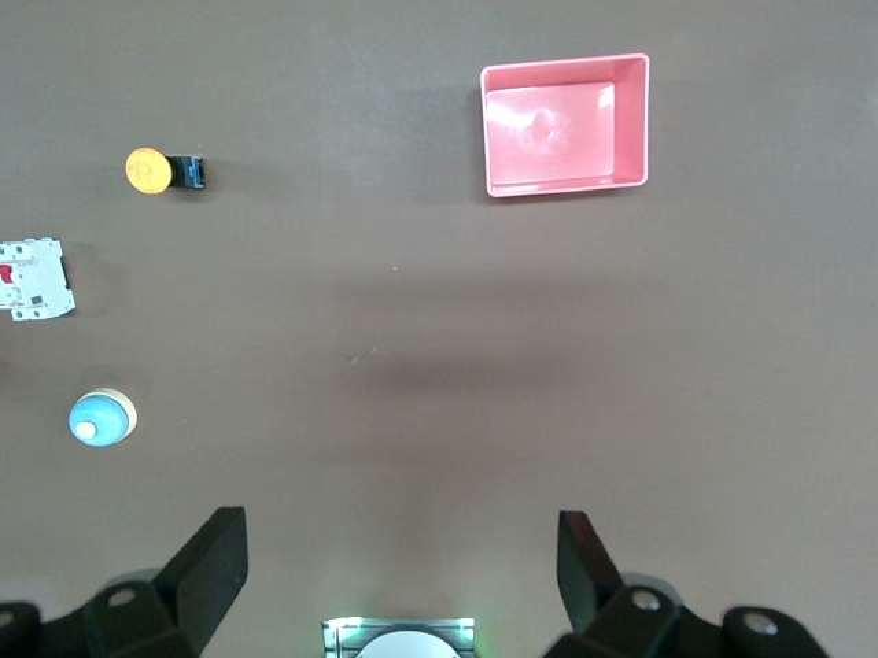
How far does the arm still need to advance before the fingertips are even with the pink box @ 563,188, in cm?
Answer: 37.1 cm
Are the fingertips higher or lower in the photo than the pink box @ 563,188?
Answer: Lower
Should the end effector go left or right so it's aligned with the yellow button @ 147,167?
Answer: Left
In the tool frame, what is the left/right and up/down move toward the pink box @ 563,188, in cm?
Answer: Right by 13.2 cm / up by 15.7 cm
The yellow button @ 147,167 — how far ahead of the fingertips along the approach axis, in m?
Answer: 0.321 m
